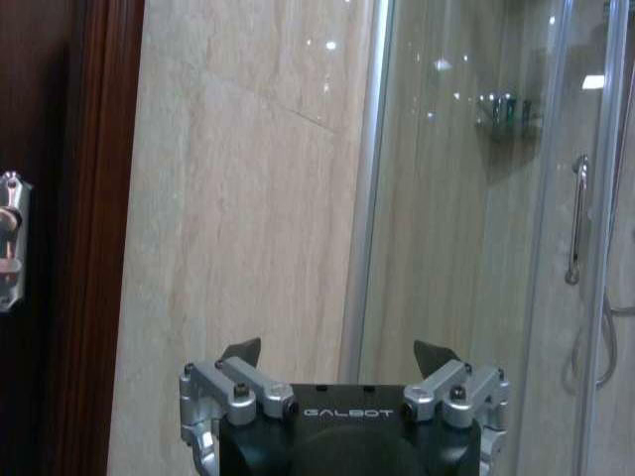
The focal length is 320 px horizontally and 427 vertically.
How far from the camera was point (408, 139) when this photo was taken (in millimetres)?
757

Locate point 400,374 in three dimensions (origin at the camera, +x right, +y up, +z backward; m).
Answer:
(0.174, -0.220, -0.703)

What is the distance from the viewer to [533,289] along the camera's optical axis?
1.761ft

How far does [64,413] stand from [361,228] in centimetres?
58.8

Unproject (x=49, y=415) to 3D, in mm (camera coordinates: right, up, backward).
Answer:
(-362, -175, -429)

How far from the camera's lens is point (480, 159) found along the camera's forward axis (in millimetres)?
637

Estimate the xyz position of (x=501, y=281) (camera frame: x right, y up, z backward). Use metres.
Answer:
(0.325, -0.055, -0.577)

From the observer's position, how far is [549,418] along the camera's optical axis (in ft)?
1.69

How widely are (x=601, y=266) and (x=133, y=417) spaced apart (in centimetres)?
74.1

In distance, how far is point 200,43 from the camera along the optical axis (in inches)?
20.28

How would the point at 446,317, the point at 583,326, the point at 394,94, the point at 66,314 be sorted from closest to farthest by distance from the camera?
the point at 66,314 → the point at 583,326 → the point at 446,317 → the point at 394,94

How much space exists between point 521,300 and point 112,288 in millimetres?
639

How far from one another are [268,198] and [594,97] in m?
0.56

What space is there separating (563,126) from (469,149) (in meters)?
0.16

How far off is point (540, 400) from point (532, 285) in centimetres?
14.0

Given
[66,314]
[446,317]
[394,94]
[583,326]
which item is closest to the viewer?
[66,314]

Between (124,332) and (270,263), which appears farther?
(270,263)

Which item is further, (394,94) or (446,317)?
(394,94)

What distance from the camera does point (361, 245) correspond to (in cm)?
76.7

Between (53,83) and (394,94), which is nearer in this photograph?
(53,83)

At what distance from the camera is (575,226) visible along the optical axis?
20.02 inches

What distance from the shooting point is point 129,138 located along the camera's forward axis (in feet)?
1.46

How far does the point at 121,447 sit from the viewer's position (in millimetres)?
476
